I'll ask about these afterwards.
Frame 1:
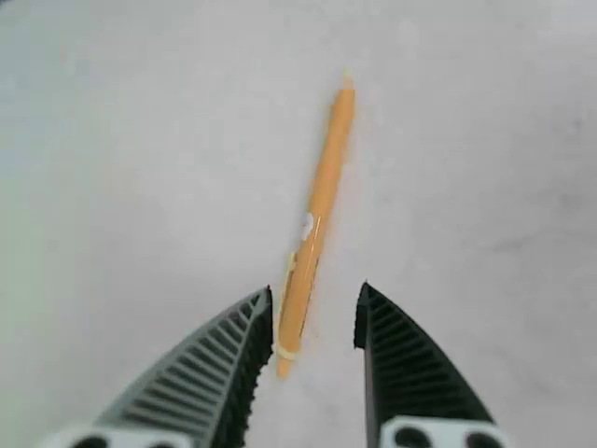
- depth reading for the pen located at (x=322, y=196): 20 centimeters.
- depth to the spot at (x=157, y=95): 24 centimeters.
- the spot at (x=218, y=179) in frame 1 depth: 22 centimeters.
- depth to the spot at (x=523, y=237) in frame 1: 18 centimeters.
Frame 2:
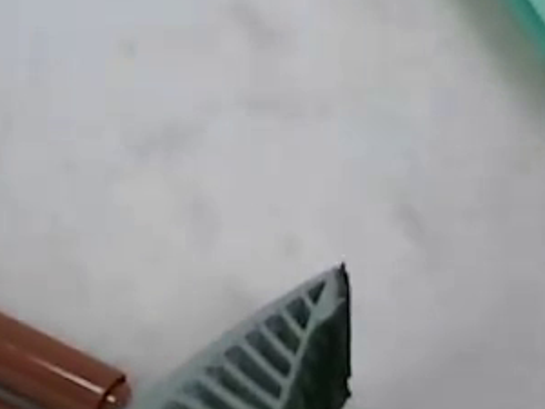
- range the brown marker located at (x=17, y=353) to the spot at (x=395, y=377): 7 centimeters.
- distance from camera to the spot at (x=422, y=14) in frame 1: 21 centimeters.
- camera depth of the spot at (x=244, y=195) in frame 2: 17 centimeters.
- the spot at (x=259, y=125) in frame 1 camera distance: 22 centimeters.
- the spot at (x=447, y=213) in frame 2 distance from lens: 15 centimeters.
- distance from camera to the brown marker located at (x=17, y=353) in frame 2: 16 centimeters.
